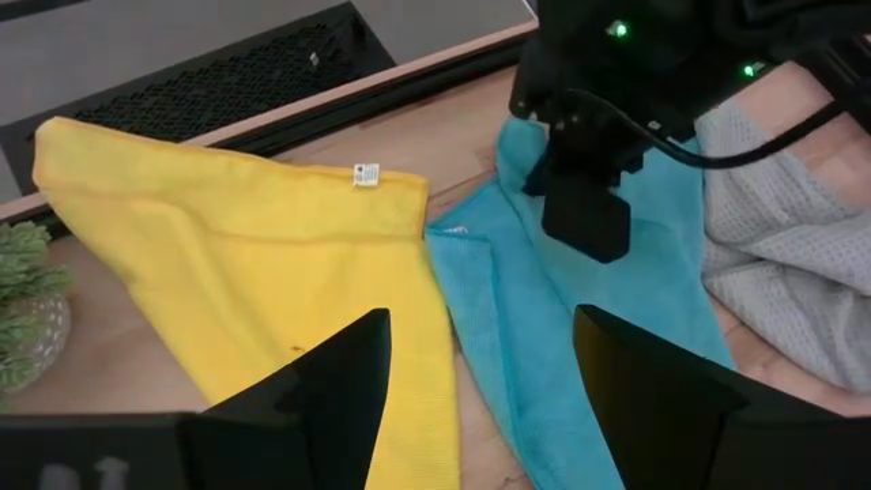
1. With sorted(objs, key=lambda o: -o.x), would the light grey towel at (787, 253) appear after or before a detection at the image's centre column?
before
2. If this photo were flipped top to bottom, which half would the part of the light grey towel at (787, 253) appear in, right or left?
right
